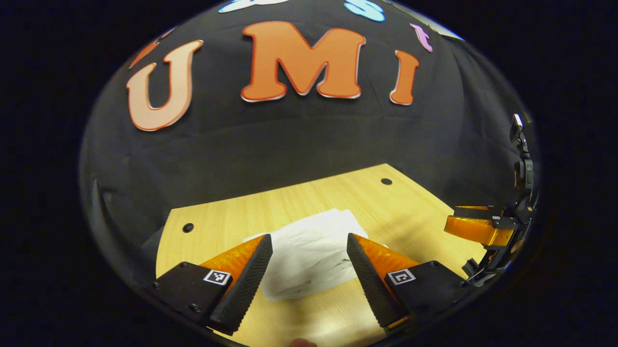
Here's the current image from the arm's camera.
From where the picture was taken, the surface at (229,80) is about 280 mm away.
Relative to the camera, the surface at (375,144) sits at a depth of 543 mm.
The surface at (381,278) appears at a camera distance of 72 mm.
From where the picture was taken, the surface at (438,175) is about 666 mm away.
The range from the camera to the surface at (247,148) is 432 mm.
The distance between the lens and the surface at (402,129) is 525 mm.
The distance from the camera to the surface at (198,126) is 335 mm.
